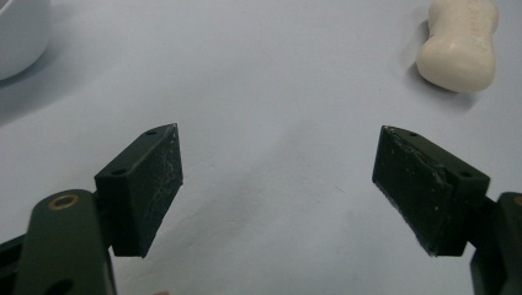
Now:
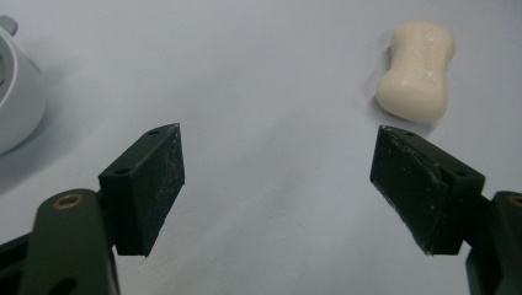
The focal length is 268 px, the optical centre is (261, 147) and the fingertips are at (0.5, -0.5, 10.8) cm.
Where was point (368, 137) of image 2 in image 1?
[404, 109]
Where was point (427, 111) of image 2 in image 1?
[474, 79]
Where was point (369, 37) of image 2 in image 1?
[403, 12]
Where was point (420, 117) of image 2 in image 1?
[465, 86]
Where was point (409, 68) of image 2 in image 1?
[456, 33]
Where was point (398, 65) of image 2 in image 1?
[442, 31]
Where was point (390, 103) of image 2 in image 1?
[432, 72]
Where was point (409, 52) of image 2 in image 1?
[454, 18]
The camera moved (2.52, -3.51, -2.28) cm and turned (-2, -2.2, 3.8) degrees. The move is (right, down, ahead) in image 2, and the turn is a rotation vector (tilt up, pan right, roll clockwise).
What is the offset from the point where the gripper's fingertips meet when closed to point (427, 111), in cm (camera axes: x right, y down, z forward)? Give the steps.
Match in image 1: (474, 79)
Lens distortion: small
With the camera's turn undone = (474, 79) rotated by (2, 2.2, -3.8) degrees = (488, 52)
Disparity in x = 488 − 427 = 61 px
Pixels from centre = 488 − 261 = 227 px
Depth = (focal length × move right − pixels from centre × move ahead) / disparity = (268 × 2.52 − 227 × (-2.28)) / 61 = (675.36 − (-517.56)) / 61 = 1192.92 / 61 = 19.6 cm
Right of the camera = (x − centre x) × depth / focal length = (427 − 261) × 19.6 / 268 = 12.1 cm
Down from the camera = (y − centre y) × depth / focal length = (111 − 147) × 19.6 / 268 = -2.6 cm
From the fingertips = (right, down, depth) − fingertips = (12.1, -2.6, 19.6) − (0.5, -0.5, 10.8) = (11.6, -2.1, 8.8) cm
Would the fingertips close on that exact spot? no
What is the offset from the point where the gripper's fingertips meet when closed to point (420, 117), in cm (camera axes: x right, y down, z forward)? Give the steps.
Match in image 1: (465, 86)
Lens distortion: small
With the camera's turn undone = (465, 86) rotated by (2, 2.2, -3.8) degrees = (479, 60)
Disparity in x = 479 − 420 = 59 px
Pixels from centre = 479 − 261 = 218 px
Depth = (focal length × move right − pixels from centre × move ahead) / disparity = (268 × 2.52 − 218 × (-2.28)) / 59 = (675.36 − (-497.04)) / 59 = 1172.4 / 59 = 19.9 cm
Right of the camera ≈ 12.0 cm
Down from the camera ≈ -2.3 cm
From the fingertips = (right, down, depth) − fingertips = (12.0, -2.3, 19.9) − (0.5, -0.5, 10.8) = (11.5, -1.8, 9.1) cm
Would the fingertips close on that exact spot? no
